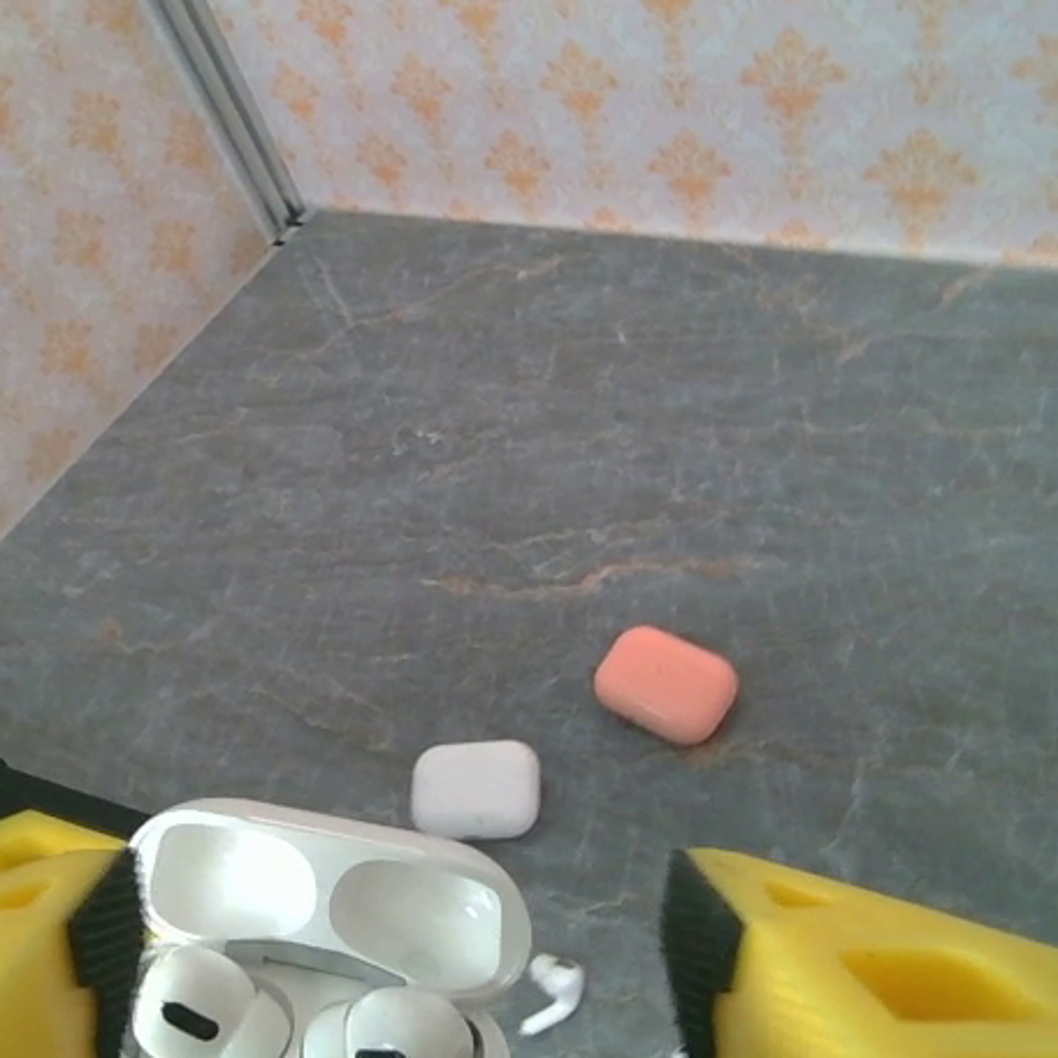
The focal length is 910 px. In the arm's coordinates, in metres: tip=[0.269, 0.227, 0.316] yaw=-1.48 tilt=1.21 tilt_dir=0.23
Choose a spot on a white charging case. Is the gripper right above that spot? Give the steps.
White charging case: at (330, 906)
Where the gripper would land: (518, 1010)
Gap right in the picture ≈ -0.023 m
Gap up in the picture ≈ 0.012 m
Picture right, in the arm's axes = (cos(yaw), sin(yaw)) = (cos(-1.48), sin(-1.48)) = (0.091, -0.996)
Picture up, in the arm's axes = (-sin(yaw), cos(yaw)) = (0.996, 0.091)
Move = gap right × picture right + gap up × picture up = -0.023 × (0.091, -0.996) + 0.012 × (0.996, 0.091) = (0.010, 0.024) m
Goal = tip + move = (0.269, 0.227) + (0.010, 0.024) = (0.279, 0.251) m
Length of the move = √(0.010² + 0.024²) = 0.026 m
Lined up (within 0.02 m)? 0.026 ≥ 0.02, so no
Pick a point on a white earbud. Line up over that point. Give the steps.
White earbud: at (558, 975)
Where the gripper would land: (518, 1010)
Gap right in the picture ≈ -0.041 m, after correcting for the viewing angle (in raw pixels, the point is right of the landing spot)
Gap up in the picture ≈ 0.076 m
Picture right, in the arm's axes = (cos(yaw), sin(yaw)) = (cos(-1.48), sin(-1.48)) = (0.091, -0.996)
Picture up, in the arm's axes = (-sin(yaw), cos(yaw)) = (0.996, 0.091)
Move = gap right × picture right + gap up × picture up = -0.041 × (0.091, -0.996) + 0.076 × (0.996, 0.091) = (0.072, 0.048) m
Goal = tip + move = (0.269, 0.227) + (0.072, 0.048) = (0.341, 0.275) m
Length of the move = √(0.072² + 0.048²) = 0.087 m
Lined up before the move (within 0.02 m)? 0.087 ≥ 0.02, so no
